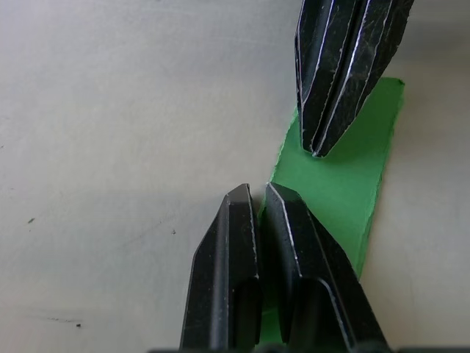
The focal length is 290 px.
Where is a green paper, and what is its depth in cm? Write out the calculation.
Pixel: (338, 185)
Opposite edges: (280, 153), (381, 177)
Span in pixels = √((381 - 280)² + (177 - 153)²) = 104 px
Real span ≈ 3.6 cm
Distance = focal length · real span / span in pixels = 290 · 3.6 / 104 = 10.0 cm
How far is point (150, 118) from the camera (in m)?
0.116
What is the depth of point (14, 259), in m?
0.099
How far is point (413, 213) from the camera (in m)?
0.095
